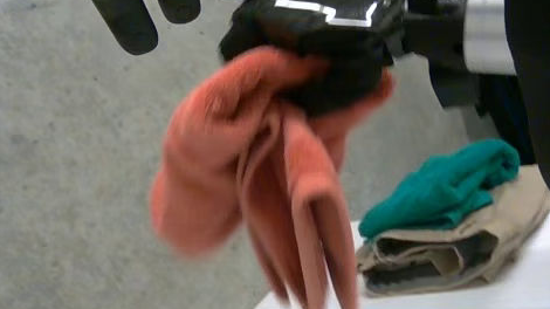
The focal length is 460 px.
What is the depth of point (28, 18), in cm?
62.5
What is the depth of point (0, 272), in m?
0.530
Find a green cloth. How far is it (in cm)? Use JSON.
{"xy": [451, 187], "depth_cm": 55.3}
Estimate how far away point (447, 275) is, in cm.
55.5
